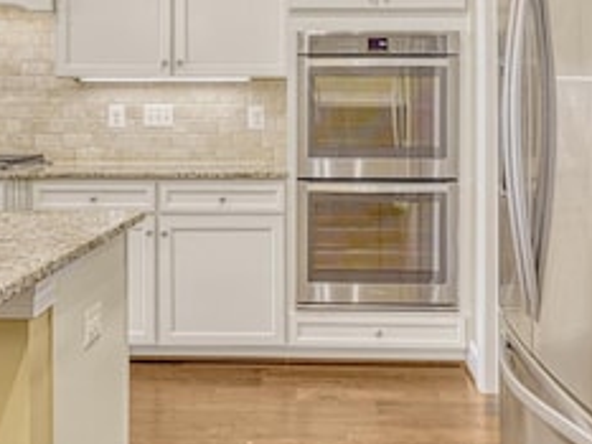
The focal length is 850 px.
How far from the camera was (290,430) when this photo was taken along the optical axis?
10.9 feet

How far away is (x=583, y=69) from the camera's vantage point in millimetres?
1600

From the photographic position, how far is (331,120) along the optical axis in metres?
3.86

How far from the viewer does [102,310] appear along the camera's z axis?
221 cm

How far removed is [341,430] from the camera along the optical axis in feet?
10.9

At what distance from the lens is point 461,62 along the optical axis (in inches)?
150

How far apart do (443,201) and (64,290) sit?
7.67 feet

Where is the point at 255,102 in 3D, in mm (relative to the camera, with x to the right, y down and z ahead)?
(-212, -633, 4445)

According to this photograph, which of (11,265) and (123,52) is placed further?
(123,52)

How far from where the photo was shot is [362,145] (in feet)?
12.7

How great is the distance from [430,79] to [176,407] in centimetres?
179

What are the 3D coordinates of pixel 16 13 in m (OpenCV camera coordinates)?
(-1.48, -1.11, 4.46)

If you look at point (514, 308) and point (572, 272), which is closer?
point (572, 272)

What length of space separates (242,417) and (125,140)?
1.75 m

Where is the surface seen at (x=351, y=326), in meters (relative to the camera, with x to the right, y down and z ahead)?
(0.26, 0.48, 4.06)

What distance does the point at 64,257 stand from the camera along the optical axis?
175cm

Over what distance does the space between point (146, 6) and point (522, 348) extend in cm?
276

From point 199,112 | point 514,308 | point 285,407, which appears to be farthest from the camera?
point 199,112

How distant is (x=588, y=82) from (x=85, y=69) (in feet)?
10.1

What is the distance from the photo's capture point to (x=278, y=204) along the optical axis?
400 centimetres

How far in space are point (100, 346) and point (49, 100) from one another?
2.65 metres

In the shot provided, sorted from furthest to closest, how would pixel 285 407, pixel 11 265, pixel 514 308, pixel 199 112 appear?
1. pixel 199 112
2. pixel 285 407
3. pixel 514 308
4. pixel 11 265
